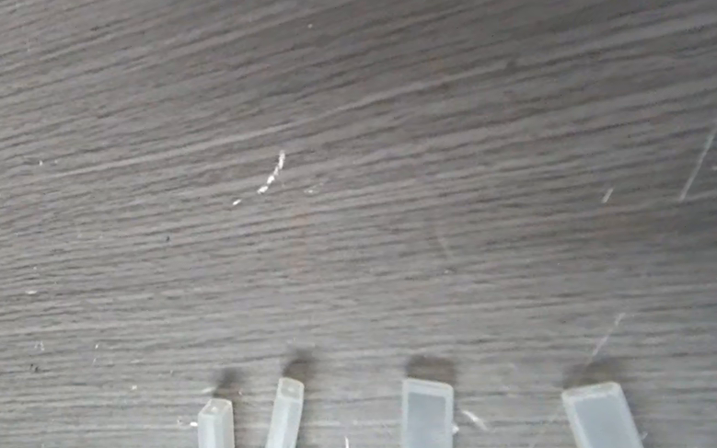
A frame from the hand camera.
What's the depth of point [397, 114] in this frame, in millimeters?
I'd say 156 mm.
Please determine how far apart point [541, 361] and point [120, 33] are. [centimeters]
Close to 13.5 cm.
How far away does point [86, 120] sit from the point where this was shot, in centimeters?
Maybe 17.2 cm.
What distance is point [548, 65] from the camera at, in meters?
It's 0.148 m away.
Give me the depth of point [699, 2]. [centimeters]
Approximately 14.2 cm.
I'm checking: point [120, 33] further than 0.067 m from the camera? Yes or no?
yes
